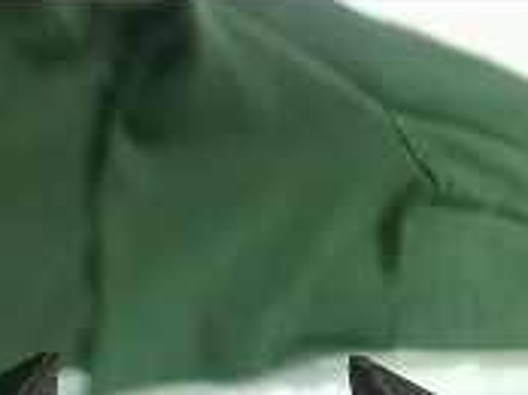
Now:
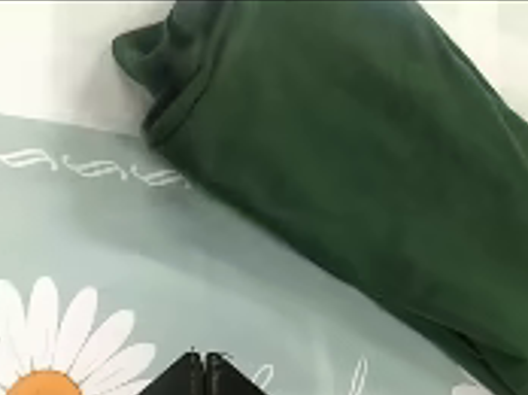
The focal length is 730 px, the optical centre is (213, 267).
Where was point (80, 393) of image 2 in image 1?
out of view
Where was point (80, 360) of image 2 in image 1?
out of view
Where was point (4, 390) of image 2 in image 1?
out of view
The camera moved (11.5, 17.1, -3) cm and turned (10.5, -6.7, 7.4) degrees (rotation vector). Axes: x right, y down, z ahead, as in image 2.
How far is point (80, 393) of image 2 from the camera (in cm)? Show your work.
Match in image 1: out of view, so can't triangulate
Depth by eye ≈ 32.8 cm
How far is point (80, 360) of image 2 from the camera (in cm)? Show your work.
Match in image 1: out of view, so can't triangulate
Depth by eye ≈ 33.0 cm
